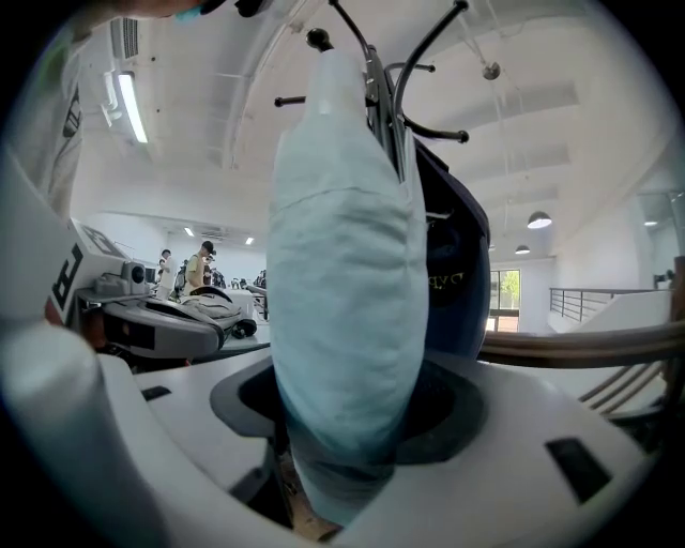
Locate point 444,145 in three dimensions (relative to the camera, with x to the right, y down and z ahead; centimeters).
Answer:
(186.9, -235.0, 229.2)

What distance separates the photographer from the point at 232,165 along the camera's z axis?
8.448 feet

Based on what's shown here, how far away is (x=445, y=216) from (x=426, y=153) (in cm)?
8.3

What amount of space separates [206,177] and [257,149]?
4.368ft

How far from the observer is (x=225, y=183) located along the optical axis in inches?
112.49

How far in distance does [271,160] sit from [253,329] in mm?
3275

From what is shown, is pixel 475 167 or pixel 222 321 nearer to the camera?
pixel 222 321

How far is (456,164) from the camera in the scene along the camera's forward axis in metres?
2.641

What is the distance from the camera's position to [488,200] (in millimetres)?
3214

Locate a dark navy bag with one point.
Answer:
[455, 268]

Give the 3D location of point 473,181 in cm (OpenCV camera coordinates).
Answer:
(298.0, -205.9, 287.9)

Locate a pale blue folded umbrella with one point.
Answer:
(344, 279)

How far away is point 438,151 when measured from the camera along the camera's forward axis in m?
2.472

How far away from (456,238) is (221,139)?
3549mm

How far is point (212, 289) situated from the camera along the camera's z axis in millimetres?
993

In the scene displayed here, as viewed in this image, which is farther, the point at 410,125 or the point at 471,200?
the point at 410,125

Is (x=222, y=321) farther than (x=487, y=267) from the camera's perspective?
Yes

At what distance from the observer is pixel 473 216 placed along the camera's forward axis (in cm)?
12.5

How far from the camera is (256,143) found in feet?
7.278
